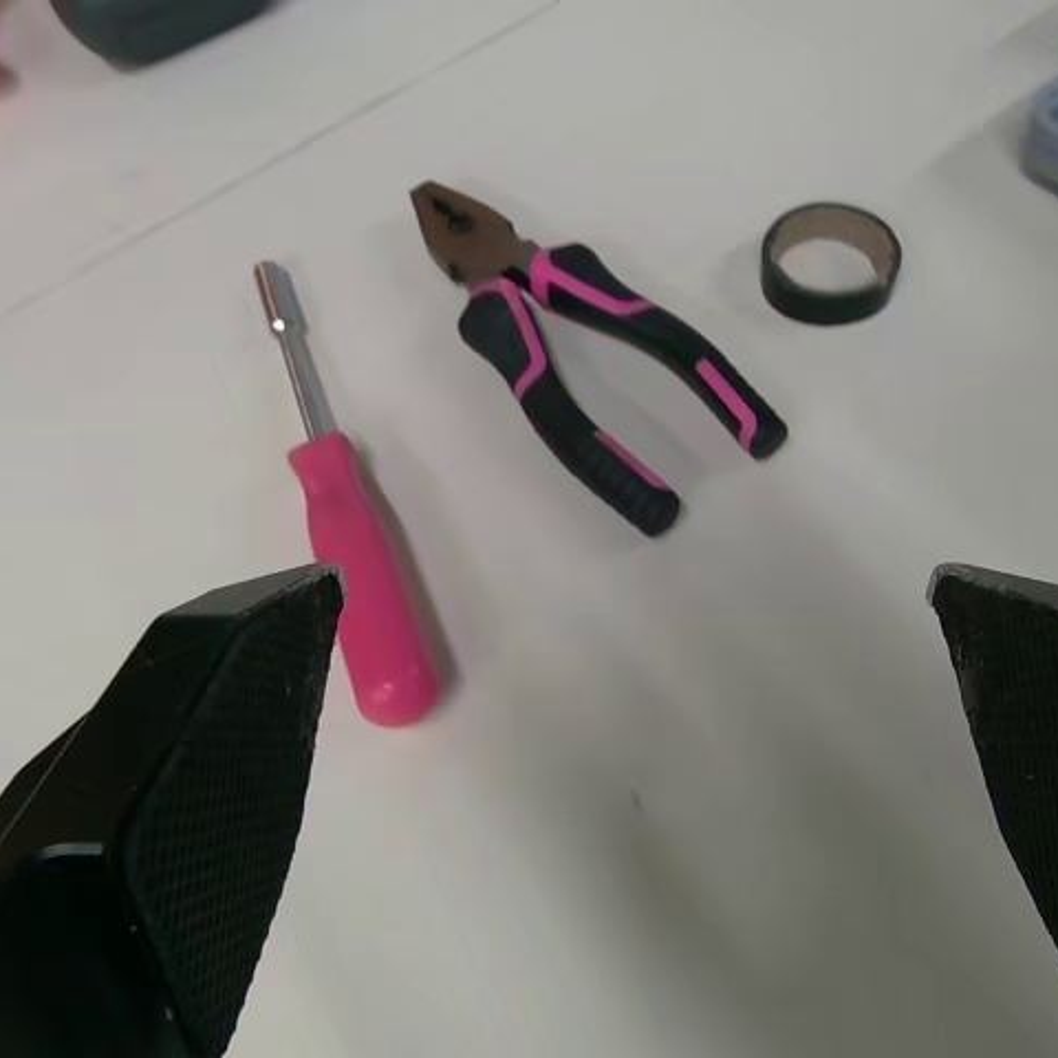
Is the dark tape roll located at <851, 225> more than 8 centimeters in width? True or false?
False
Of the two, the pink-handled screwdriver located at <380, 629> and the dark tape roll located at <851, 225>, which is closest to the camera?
The pink-handled screwdriver
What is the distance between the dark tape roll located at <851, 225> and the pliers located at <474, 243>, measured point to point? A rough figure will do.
Approx. 12 centimeters
